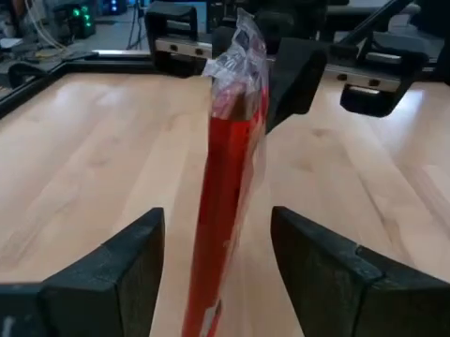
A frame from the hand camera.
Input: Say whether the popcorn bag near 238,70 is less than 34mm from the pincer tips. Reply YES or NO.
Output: NO.
